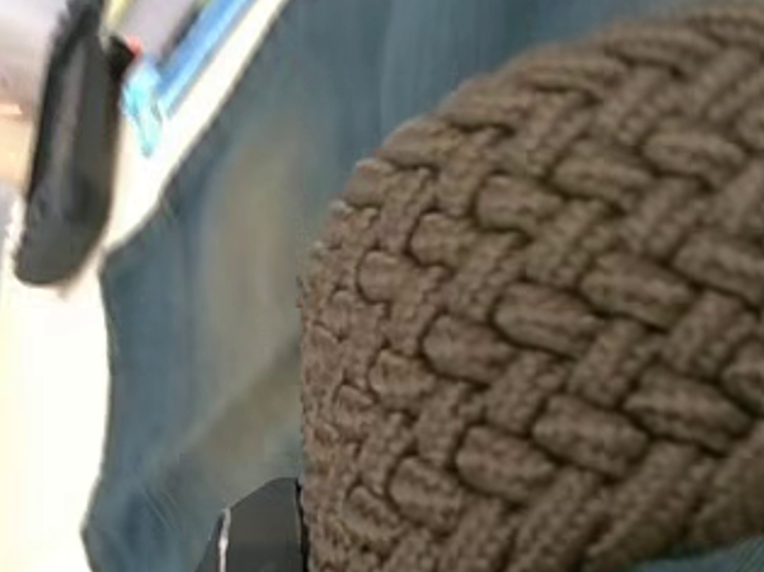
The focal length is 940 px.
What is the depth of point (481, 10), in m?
0.260
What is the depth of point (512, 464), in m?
0.061
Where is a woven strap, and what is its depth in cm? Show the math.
Location: (716, 277)
Edges: (628, 28), (755, 533)
Span in pixels = sqrt((755 - 628)^2 + (533 - 28)^2) = 521 px
Real span ≈ 3.4 cm
Distance = focal length * real span / span in pixels = 940 * 3.4 / 521 = 6.1 cm
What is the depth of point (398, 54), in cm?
29.6
